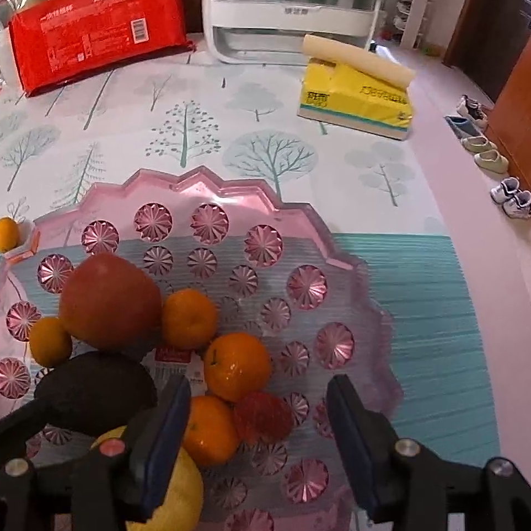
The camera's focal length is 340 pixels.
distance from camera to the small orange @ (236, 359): 7.7 inches
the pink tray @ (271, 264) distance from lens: 9.1 inches
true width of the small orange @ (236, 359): 1.6 inches
